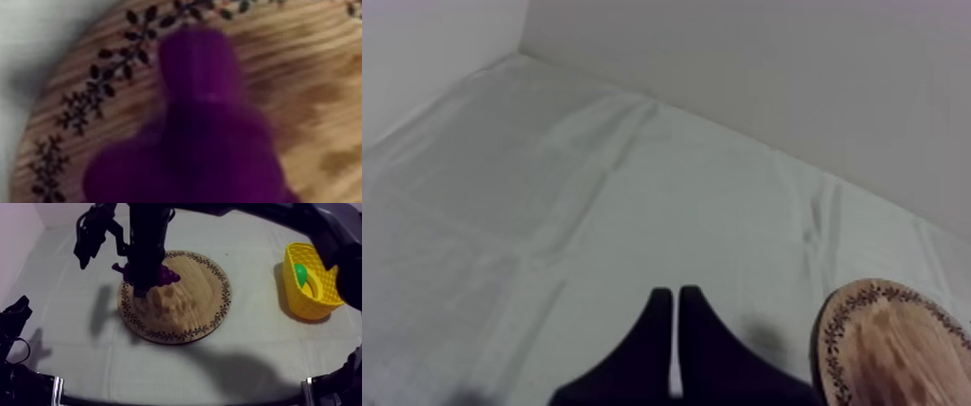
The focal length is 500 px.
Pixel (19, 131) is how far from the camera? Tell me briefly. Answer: Approximately 25 cm.
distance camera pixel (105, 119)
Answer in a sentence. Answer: That's 25 cm.
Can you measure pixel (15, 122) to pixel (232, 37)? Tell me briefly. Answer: Estimated: 12 cm.
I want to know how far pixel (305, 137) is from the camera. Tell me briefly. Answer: Roughly 27 cm.
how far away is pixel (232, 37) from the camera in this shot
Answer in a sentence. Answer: It's 26 cm away.
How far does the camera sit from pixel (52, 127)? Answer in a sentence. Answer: I'd say 25 cm.
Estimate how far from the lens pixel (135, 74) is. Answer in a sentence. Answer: The camera is 25 cm from pixel (135, 74).
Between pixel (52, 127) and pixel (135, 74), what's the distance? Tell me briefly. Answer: About 5 cm.
